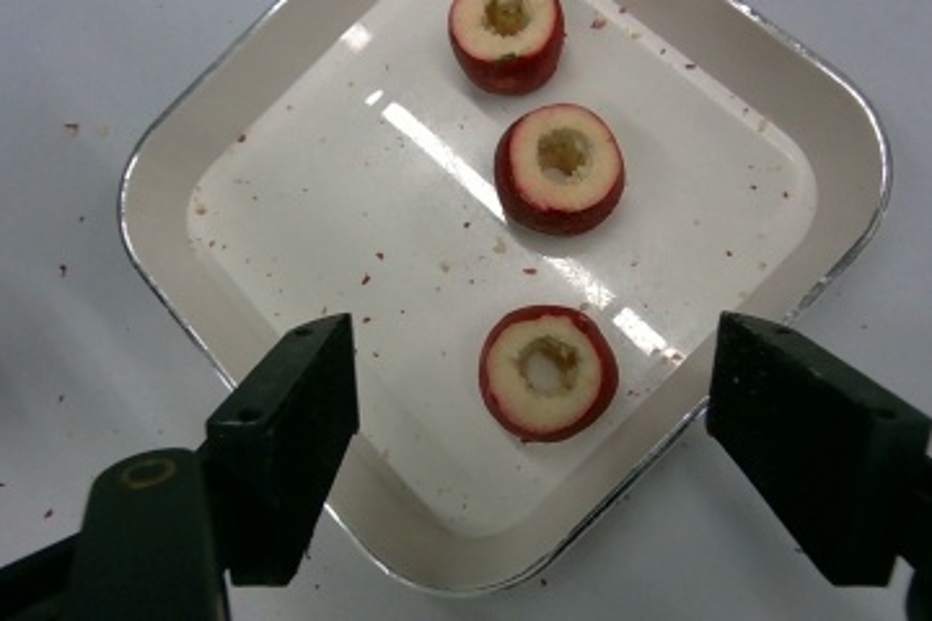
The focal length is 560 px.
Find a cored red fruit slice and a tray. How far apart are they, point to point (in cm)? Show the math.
Cored red fruit slice: at (547, 355), depth ≈ 12.5 cm
Tray: at (311, 208), depth ≈ 15.8 cm
Offset across the image ≈ 7.3 cm
Depth offset = 15.8 − 12.5 = 3.3 cm
Total distance = √(offset across the image² + depth offset²) = √(7.3² + 3.3²) = 8.0 cm
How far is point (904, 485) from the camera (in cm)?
6.4
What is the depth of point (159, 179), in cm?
15.8
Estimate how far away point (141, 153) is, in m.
0.152
